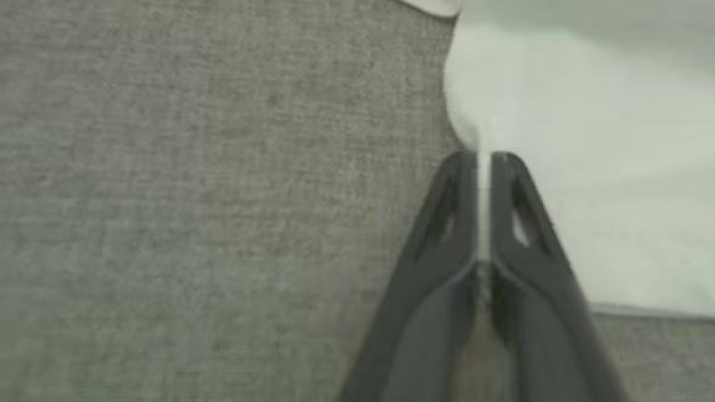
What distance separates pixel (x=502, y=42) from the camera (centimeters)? 10.4
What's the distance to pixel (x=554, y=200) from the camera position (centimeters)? 9.4
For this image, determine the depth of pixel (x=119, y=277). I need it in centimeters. 9.0
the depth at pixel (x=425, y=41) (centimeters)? 10.6
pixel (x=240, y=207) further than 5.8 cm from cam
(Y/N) Y
